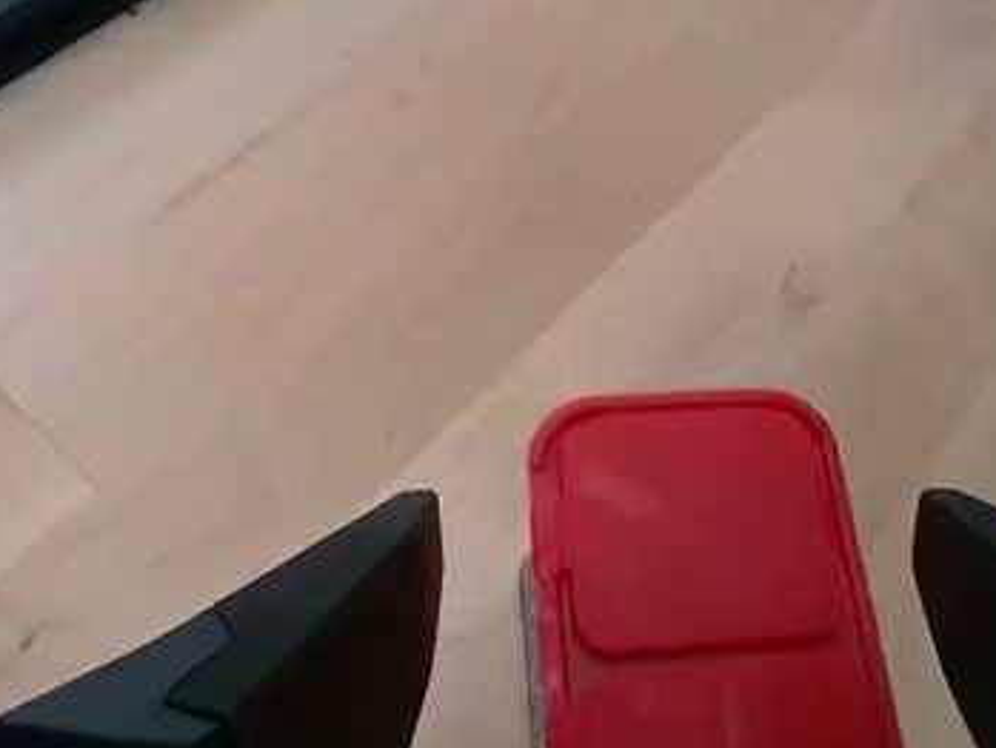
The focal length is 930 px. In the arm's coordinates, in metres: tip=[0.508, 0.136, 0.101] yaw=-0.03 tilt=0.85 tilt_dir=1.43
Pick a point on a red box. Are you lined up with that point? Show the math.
Red box: at (709, 629)
Going straight down, the gripper lands at: (645, 588)
Gap right in the image ≈ 0.008 m
Gap up in the image ≈ -0.006 m
Image right, in the arm's axes = (cos(yaw), sin(yaw)) = (cos(-0.03), sin(-0.03)) = (1.000, -0.030)
Image up, in the arm's axes = (-sin(yaw), cos(yaw)) = (0.030, 1.000)
Move = gap right × image right + gap up × image up = 0.008 × (1.000, -0.030) + (-0.006) × (0.030, 1.000) = (0.008, -0.006) m
New position = tip + move = (0.508, 0.136) + (0.008, -0.006) = (0.516, 0.130) m
Length of the move = √(0.008² + (-0.006)²) = 0.010 m
Lined up (within 0.02 m)? 0.010 < 0.02, so yes
